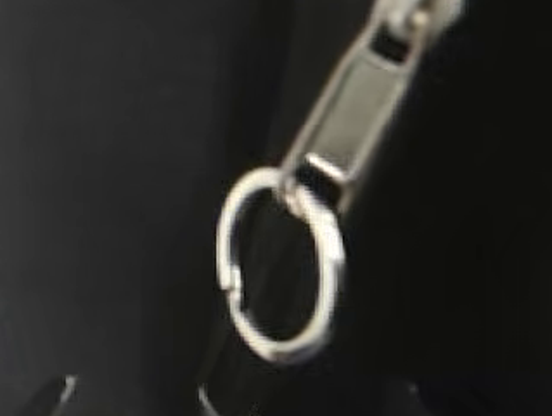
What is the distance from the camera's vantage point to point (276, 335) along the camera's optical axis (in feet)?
0.362

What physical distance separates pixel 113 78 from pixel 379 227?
47 mm

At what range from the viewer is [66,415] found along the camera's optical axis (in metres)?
0.101

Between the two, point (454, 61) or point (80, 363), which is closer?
point (454, 61)

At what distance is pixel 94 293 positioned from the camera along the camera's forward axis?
0.138 meters

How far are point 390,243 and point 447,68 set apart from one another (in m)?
0.023

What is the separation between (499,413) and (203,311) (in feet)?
0.147

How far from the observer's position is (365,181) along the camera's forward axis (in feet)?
0.323

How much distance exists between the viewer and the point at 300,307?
10.8 cm

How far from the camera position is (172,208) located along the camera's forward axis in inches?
4.93

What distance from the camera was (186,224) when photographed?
0.409 feet

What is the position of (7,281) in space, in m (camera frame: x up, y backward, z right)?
(-0.013, -0.149, -0.048)

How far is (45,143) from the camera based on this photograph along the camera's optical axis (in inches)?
5.23

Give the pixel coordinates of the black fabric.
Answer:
(85, 80)

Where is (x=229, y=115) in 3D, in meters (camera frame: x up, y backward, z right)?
(0.013, -0.116, -0.006)

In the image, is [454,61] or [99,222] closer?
[454,61]
